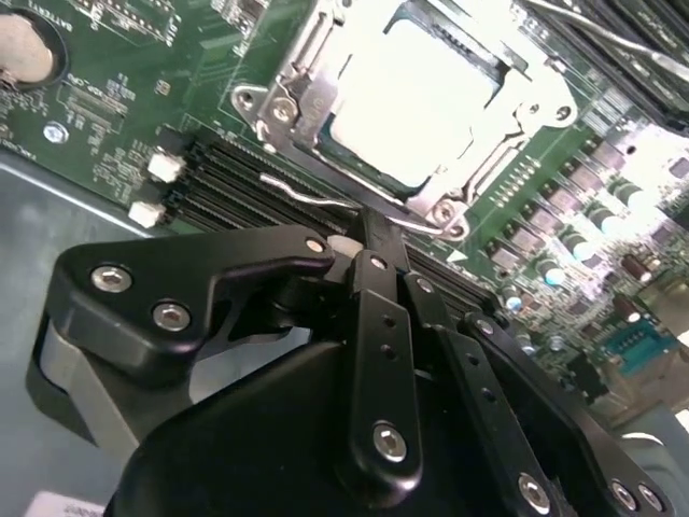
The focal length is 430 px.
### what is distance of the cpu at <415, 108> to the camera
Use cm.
14.1

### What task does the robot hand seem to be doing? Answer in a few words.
Working on a computer's motherboard

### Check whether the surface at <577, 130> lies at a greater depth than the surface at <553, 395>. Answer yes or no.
Yes.

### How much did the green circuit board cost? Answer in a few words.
Can't tell from the photo

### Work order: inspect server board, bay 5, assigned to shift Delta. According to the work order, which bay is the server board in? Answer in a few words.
Bay 5

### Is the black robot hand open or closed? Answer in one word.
Closed

